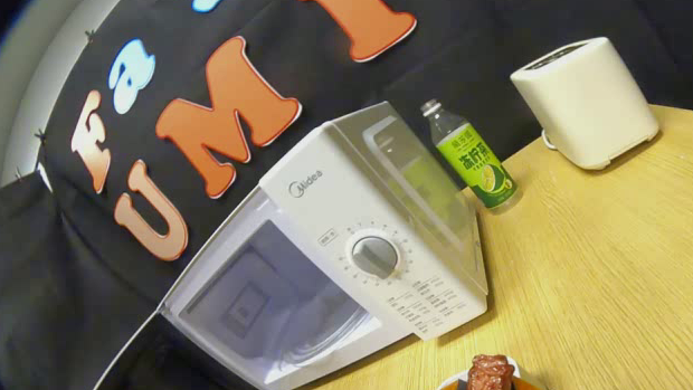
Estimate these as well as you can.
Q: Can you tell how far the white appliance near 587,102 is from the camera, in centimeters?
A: 33.2 cm.
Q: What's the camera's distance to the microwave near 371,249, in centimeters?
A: 30.4 cm.
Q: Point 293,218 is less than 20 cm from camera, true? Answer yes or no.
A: No.
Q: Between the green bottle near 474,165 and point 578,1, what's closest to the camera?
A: The green bottle near 474,165.
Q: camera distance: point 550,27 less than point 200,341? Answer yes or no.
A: No.
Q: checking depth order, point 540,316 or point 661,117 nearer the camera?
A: Point 540,316.
